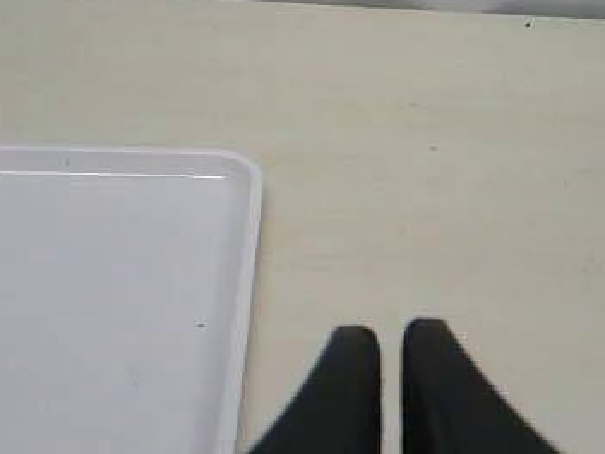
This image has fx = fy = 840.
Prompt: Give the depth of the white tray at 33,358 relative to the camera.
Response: 14.8 in

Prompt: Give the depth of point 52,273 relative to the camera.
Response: 16.5 in

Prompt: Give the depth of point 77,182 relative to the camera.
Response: 18.8 in

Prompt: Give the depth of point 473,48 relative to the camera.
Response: 24.5 in

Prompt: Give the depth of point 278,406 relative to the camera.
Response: 13.9 in

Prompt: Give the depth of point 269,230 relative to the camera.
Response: 17.6 in

